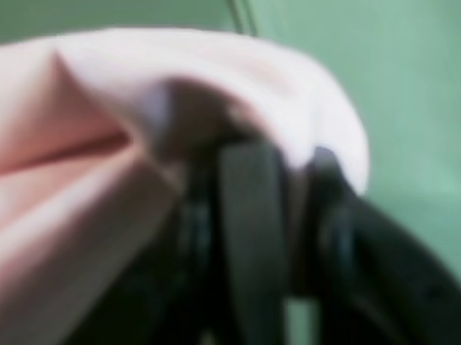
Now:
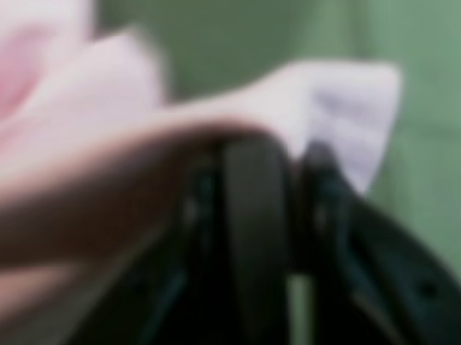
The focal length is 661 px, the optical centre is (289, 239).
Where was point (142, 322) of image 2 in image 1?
on the gripper
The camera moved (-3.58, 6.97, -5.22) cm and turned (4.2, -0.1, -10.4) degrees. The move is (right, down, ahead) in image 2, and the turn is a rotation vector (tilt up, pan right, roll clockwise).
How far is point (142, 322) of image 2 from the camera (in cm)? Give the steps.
Same point in image 1: it moves with the camera, so can't triangulate
Depth ≈ 7.9 cm
